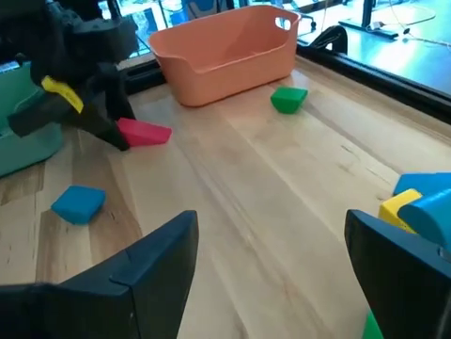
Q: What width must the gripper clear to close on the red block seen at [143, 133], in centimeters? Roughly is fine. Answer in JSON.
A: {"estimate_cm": 3}
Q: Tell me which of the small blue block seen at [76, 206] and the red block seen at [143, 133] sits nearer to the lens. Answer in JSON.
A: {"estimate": "small blue block"}
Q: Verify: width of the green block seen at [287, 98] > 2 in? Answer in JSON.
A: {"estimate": false}
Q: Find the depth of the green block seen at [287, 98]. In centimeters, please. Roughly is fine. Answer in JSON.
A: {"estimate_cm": 36}
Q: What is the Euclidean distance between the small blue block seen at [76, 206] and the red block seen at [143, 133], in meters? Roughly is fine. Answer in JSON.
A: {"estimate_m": 0.12}
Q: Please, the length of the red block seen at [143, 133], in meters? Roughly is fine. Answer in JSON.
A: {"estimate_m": 0.06}
